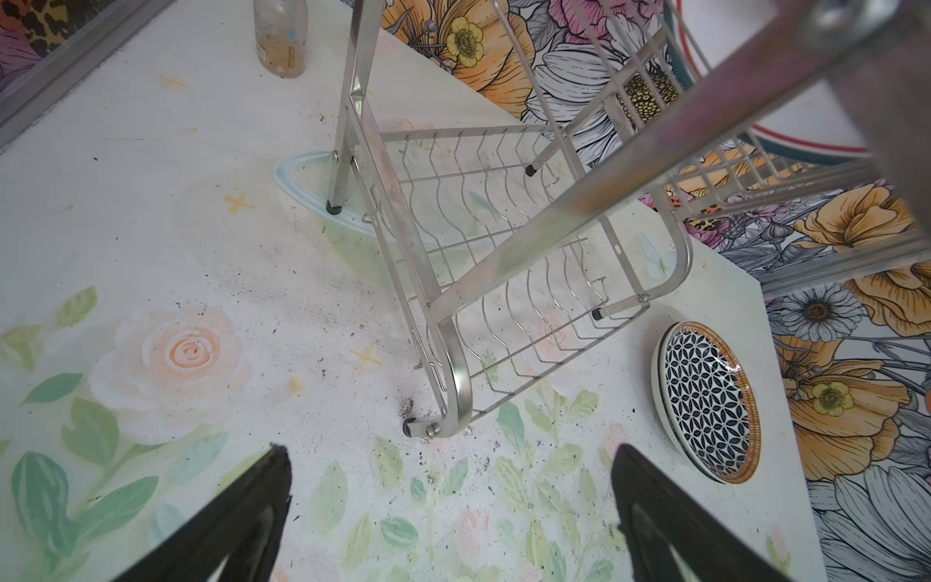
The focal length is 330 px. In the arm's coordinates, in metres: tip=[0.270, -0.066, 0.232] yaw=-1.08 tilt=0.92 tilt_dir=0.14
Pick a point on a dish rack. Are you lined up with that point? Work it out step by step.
Dish rack: pixel (454, 176)
Going straight down, the gripper lands at: (349, 435)
Gap right in the image ≈ 0.103 m
Gap up in the image ≈ 0.297 m
Image right, in the arm's axes = (cos(yaw), sin(yaw)) = (cos(-1.08), sin(-1.08)) = (0.471, -0.882)
Image up, in the arm's axes = (-sin(yaw), cos(yaw)) = (0.882, 0.471)
Move = gap right × image right + gap up × image up = 0.103 × (0.471, -0.882) + 0.297 × (0.882, 0.471) = (0.310, 0.049) m
New position = tip + move = (0.270, -0.066) + (0.310, 0.049) = (0.580, -0.017) m
Distance to move = √(0.310² + 0.049²) = 0.314 m
Lined up (within 0.02 m)? 0.314 ≥ 0.02, so no
